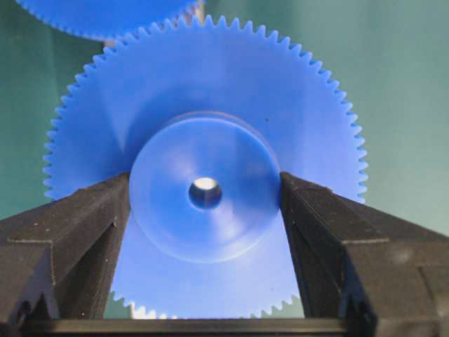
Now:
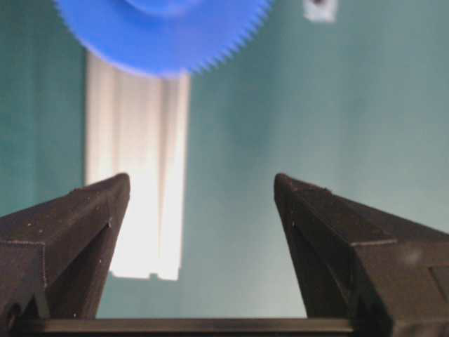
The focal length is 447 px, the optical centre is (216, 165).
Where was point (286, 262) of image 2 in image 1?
out of view
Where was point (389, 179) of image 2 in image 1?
hidden
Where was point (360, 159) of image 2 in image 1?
hidden
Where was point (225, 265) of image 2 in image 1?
out of view
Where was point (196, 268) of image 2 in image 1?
out of view
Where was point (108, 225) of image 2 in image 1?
on the gripper
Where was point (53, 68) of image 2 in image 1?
hidden
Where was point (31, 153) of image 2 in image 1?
hidden
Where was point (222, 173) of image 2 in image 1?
hidden
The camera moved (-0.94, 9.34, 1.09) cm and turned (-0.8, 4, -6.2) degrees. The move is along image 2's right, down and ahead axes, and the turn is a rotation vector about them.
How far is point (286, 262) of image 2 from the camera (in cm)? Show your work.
In image 1: out of view, so can't triangulate
Depth ≈ 32.4 cm
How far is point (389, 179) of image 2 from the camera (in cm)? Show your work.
In image 1: hidden, so can't triangulate
Depth ≈ 31.5 cm
